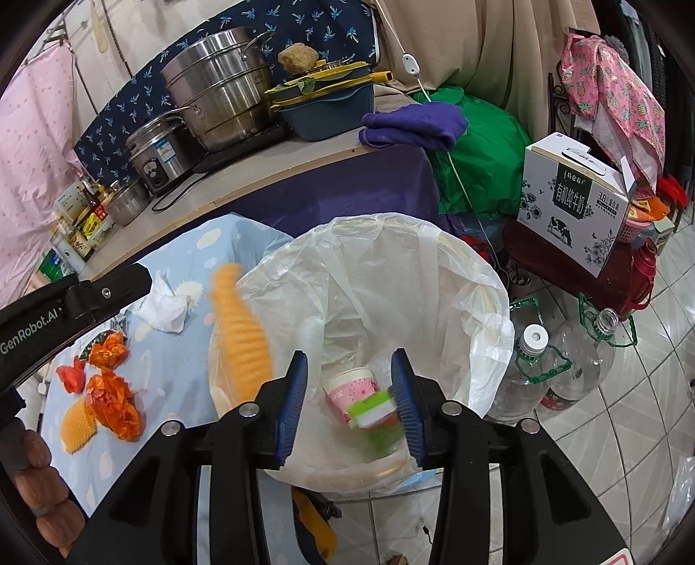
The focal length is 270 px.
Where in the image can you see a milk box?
[574,200]

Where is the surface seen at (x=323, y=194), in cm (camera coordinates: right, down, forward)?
(-5.8, -21.7, 57.4)

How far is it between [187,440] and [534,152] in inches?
26.55

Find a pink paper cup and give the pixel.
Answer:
[352, 391]

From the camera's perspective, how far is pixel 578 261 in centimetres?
45.2

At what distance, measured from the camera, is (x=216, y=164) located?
0.582m

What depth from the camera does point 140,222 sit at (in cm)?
61.7

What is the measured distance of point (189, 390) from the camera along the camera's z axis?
0.775 ft

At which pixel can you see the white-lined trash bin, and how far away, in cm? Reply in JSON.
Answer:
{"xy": [474, 278], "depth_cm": 19.0}

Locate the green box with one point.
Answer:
(378, 409)

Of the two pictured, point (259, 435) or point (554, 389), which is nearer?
point (259, 435)

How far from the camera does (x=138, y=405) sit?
232 millimetres

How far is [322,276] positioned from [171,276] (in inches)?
10.78

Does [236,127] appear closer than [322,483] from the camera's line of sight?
No

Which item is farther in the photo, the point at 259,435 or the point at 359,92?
the point at 359,92

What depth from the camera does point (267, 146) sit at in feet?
1.922

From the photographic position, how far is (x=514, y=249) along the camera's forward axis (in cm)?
59.1

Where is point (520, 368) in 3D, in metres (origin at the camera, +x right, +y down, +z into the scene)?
(0.331, 0.147, 0.429)

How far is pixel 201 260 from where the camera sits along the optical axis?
1.259ft

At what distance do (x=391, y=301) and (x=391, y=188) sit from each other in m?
0.351

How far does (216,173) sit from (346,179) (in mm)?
355
